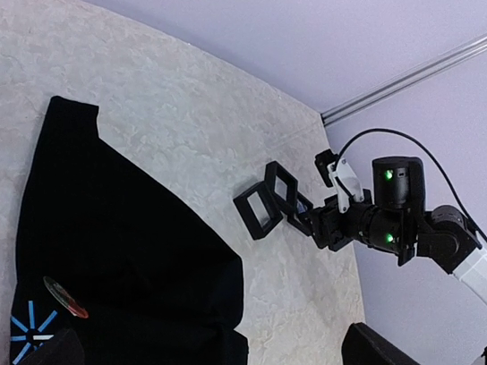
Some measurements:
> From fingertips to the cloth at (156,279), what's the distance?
0.217 m
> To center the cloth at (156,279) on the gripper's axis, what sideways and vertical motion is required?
left 0.050 m and down 0.122 m
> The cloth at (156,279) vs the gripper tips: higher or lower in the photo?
higher
